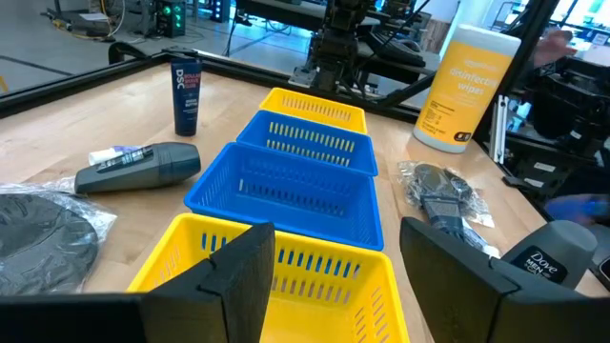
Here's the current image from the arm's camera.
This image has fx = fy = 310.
Operator: Current distance from fingertips to the yellow tray at (x=334, y=300)? In inches, please. Return JSON.
Robot: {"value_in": 5.4}
Operator: How far laterally do the gripper fingers have to travel to be aligned with the blue tray at (x=261, y=185)? In inches, please. Return JSON. Count right as positive.
Robot: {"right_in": -2.3}
